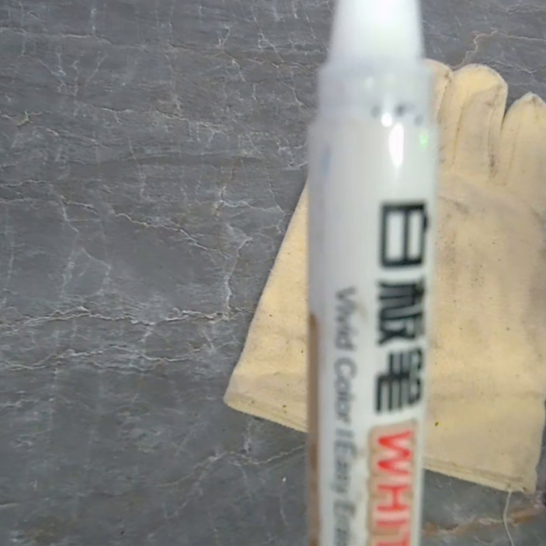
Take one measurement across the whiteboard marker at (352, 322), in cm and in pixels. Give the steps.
Physical size ≈ 1.2 cm
Edge pixels: (310, 321), (429, 324)
Apparent size = √((429 - 310)² + (324 - 321)²) = 119 px
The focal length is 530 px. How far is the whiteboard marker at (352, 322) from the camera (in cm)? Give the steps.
Distance from the camera = focal length × physical size / apparent size = 530 × 1.2 / 119 = 5.3 cm
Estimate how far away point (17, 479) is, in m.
0.190
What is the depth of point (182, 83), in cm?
30.1
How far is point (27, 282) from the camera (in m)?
0.227
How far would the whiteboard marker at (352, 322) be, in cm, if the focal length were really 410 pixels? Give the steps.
Distance from the camera = focal length × physical size / apparent size = 410 × 1.2 / 119 = 4.1 cm
